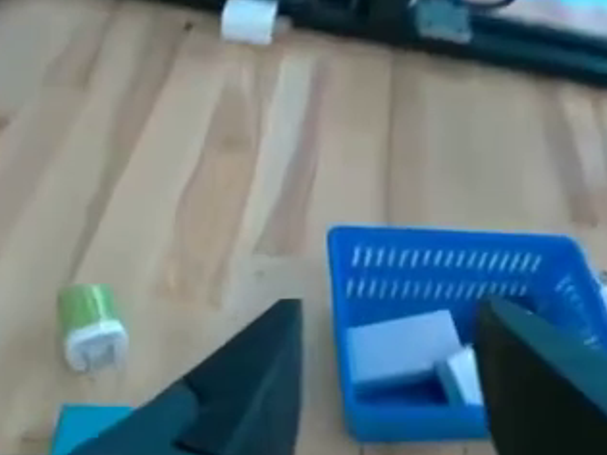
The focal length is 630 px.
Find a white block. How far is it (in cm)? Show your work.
Pixel: (394, 347)
Opposite edges: (398, 320), (410, 379)
Span in pixels = √((410 - 398)² + (379 - 320)²) = 60 px
Physical span ≈ 3.3 cm
Depth = focal length · physical span / span in pixels = 630 · 3.3 / 60 = 34.6 cm
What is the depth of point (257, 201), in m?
0.433
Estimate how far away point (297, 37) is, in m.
0.590
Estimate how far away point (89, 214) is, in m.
0.399
